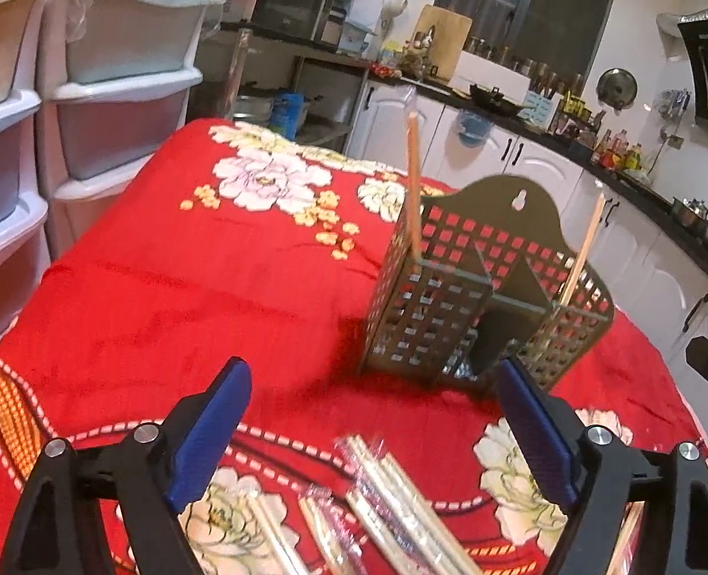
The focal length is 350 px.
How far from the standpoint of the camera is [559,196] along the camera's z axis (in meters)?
1.641

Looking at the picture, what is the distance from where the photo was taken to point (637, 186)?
3.677ft

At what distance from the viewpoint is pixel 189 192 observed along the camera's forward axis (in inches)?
15.43

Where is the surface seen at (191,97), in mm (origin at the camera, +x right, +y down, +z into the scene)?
(-411, -464, 724)

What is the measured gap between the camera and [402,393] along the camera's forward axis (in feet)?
0.841

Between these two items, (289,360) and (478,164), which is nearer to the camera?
(289,360)

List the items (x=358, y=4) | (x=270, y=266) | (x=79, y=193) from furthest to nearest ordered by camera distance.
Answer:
(x=358, y=4), (x=79, y=193), (x=270, y=266)

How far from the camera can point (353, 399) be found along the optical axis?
240mm

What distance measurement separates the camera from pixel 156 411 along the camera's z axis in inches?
7.31

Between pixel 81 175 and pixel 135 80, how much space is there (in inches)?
7.06

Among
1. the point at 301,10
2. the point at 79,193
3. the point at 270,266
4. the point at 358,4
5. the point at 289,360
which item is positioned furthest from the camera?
the point at 358,4

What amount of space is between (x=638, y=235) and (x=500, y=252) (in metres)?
1.175

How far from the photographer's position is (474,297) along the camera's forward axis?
21.9 cm

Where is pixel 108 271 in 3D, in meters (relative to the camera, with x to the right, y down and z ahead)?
(-0.214, -0.011, 0.255)

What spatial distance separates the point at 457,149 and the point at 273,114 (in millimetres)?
1066

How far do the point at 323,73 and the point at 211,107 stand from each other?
1.162 metres

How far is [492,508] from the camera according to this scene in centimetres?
18.8

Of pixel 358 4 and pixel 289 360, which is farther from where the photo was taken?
pixel 358 4

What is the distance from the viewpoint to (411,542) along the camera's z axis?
16.3 cm

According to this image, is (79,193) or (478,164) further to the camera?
(478,164)

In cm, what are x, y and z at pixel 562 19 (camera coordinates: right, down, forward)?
(138.8, -180.2, 155.7)

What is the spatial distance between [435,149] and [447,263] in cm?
161.9

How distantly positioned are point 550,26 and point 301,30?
76.71 inches
